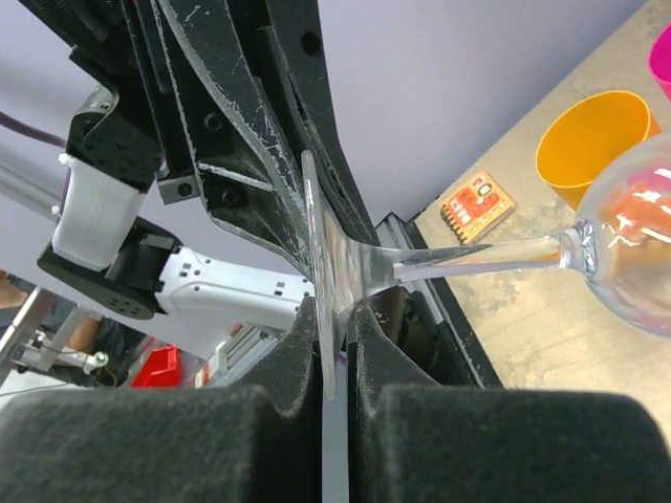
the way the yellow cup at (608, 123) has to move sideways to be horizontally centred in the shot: left.
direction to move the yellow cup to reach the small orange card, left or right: left
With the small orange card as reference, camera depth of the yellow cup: closer.
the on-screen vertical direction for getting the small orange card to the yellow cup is up
